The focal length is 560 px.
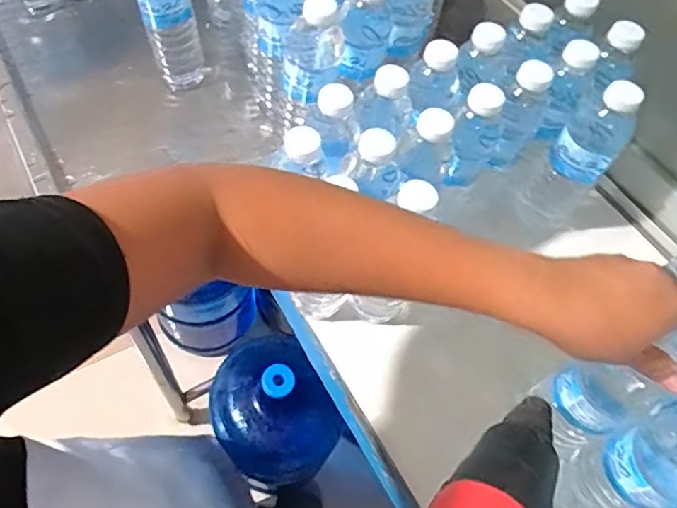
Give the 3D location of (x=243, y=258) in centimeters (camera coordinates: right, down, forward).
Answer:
(-5.6, 0.3, 32.2)

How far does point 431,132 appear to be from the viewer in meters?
0.509

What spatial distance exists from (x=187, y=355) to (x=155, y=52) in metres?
0.924

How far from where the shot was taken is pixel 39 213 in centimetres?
23.9

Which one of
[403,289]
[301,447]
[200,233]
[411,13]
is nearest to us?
[200,233]

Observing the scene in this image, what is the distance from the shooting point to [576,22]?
630 millimetres

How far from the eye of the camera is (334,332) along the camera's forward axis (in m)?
0.617

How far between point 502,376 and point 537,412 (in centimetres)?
18.7

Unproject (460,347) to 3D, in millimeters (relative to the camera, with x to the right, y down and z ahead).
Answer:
(127, 99, 617)

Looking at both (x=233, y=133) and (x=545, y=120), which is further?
(x=233, y=133)

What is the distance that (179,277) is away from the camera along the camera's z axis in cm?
31.0

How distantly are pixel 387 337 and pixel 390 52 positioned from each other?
0.311 meters

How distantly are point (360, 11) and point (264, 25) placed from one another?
107 mm

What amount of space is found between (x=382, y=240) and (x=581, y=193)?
408 mm

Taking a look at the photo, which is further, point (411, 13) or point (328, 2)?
point (411, 13)

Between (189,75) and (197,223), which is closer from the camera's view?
(197,223)

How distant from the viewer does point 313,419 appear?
0.990 m

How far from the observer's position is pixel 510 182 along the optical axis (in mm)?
669

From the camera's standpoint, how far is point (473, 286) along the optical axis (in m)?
0.338

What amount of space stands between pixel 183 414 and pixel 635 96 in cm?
107.9

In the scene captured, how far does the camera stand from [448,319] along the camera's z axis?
2.028 ft

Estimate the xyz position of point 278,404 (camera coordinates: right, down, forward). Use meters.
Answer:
(-0.112, 0.271, 1.013)

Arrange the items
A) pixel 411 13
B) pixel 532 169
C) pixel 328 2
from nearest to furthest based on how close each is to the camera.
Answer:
pixel 328 2 → pixel 411 13 → pixel 532 169
